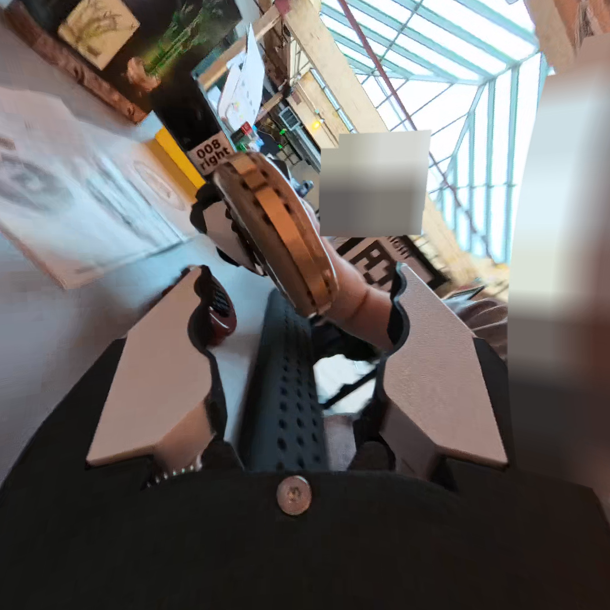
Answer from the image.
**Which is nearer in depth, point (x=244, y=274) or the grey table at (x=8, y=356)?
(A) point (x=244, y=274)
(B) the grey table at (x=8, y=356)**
(B)

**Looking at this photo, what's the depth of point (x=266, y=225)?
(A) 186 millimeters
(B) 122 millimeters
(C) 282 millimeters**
(B)

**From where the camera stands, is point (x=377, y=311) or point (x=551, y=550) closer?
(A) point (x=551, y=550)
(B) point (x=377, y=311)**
(A)

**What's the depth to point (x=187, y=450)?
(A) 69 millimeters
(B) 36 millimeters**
(A)

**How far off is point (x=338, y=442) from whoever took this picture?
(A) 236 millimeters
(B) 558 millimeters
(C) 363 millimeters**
(C)

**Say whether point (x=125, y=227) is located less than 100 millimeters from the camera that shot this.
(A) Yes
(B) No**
(B)

